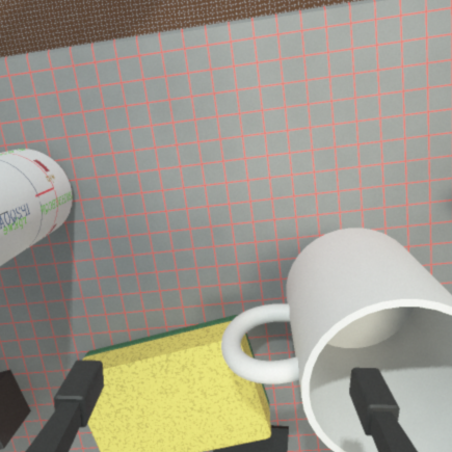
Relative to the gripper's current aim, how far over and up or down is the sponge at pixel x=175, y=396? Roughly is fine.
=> 3 cm to the left / 10 cm down.
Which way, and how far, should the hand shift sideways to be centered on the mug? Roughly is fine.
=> 10 cm to the right.
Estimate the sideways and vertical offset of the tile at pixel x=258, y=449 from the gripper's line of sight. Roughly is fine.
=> 2 cm to the right / 16 cm down.
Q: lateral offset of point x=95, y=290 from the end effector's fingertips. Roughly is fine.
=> 9 cm to the left.
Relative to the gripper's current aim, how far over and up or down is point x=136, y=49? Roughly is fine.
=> 5 cm to the left / 10 cm up.
